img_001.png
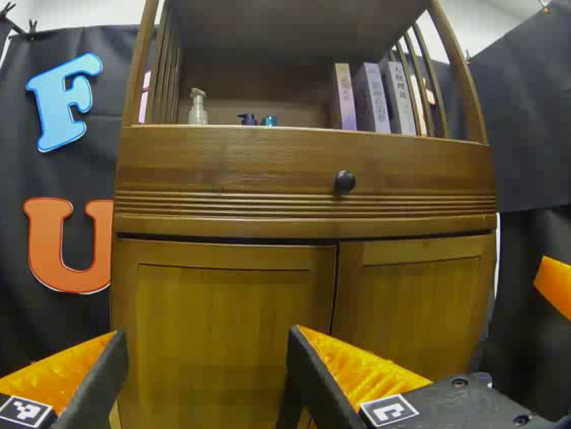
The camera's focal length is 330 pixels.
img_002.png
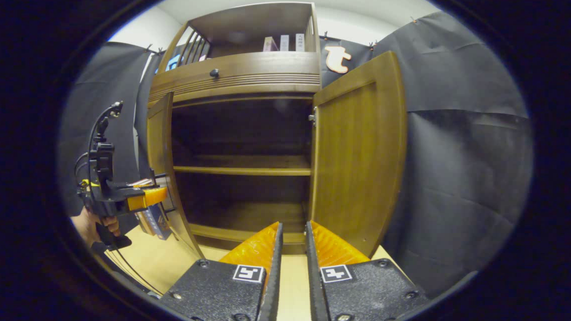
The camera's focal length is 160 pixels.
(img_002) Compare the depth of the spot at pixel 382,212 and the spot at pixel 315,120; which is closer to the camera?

The spot at pixel 382,212.

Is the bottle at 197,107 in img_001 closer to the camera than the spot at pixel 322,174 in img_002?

No.

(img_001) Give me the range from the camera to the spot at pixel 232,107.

793 millimeters.

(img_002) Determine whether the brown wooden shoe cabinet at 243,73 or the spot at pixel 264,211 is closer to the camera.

The brown wooden shoe cabinet at 243,73.

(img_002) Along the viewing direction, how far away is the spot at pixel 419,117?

543 millimeters.

